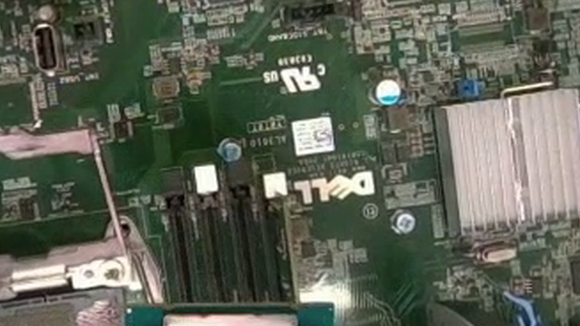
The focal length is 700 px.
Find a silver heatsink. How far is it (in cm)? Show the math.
Position in the image: (513, 155)
Opposite edges: (505, 100), (523, 225)
Apparent span = √((523 − 505)² + (225 − 100)²) = 126 px
Physical span ≈ 4.1 cm
Depth = focal length × physical span ÷ apparent span = 700 × 4.1 ÷ 126 = 22.8 cm
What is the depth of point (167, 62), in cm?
23.1
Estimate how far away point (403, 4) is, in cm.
23.2
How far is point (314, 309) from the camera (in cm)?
15.4
